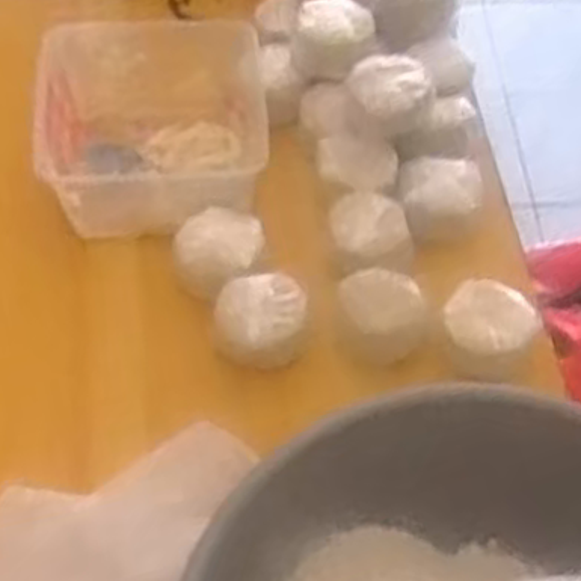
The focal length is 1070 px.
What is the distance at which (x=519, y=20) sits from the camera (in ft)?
8.13

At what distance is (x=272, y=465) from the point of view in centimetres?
71.9

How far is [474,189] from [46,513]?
19.15 inches

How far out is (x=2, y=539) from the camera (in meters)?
0.84

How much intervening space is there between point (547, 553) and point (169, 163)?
1.670 ft

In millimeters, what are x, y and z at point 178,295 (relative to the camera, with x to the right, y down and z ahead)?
(-98, 4, 971)

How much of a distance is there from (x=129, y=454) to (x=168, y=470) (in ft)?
0.17

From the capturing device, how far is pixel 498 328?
0.91 m

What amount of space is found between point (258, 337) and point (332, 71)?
1.027 feet

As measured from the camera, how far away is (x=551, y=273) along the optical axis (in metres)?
1.57

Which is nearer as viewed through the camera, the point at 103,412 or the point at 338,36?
the point at 103,412

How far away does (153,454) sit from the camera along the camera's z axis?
2.864 feet

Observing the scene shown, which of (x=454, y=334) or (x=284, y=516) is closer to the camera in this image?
(x=284, y=516)

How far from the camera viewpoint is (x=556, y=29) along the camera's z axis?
2.42 m

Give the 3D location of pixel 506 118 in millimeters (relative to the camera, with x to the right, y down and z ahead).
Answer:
(456, -364, 2245)

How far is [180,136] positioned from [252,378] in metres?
0.27

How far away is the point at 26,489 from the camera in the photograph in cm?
86.4

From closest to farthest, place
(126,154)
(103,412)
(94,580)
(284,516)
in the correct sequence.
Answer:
1. (284,516)
2. (94,580)
3. (103,412)
4. (126,154)

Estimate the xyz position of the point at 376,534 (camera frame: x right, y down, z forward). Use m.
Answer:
(0.067, 0.191, 0.833)

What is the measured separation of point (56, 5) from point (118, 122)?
0.20 meters

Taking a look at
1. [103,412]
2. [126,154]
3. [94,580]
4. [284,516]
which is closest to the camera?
[284,516]

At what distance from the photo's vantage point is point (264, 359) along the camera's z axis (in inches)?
36.58

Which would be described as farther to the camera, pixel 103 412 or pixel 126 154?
pixel 126 154
